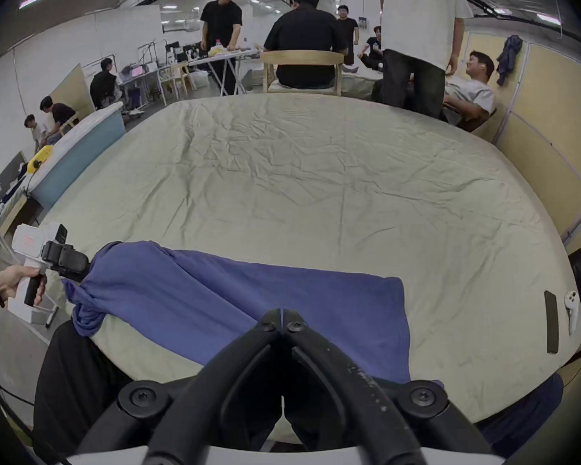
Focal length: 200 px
Prompt: Is the gap between the camera and pixel [421, 232] smaller than 590 millimeters? Write 1 for yes and 0 for no.
Response: 1

Prompt: I'd like to know the distance between pixel [308, 264] and pixel [374, 266]. [millimetres]
Response: Around 101 millimeters

Prompt: Looking at this photo, would you say pixel [356, 84] is nearer to the camera than pixel [308, 264]? Write 1 for yes and 0 for no.
Response: 0

Prompt: how far is it pixel [342, 50] to pixel [322, 283]
[millimetres]
Response: Around 1476 millimeters

Prompt: For this image, is pixel [342, 50] less than 2000 millimeters away from the camera? Write 1 for yes and 0 for no.
Response: 1

Prompt: how far away is pixel [421, 232] from pixel [193, 187]
[millimetres]
Response: Around 473 millimeters

Prompt: Let me know whether pixel [322, 283] is farther from the camera than 100 millimeters. Write 1 for yes and 0 for no.
Response: 1

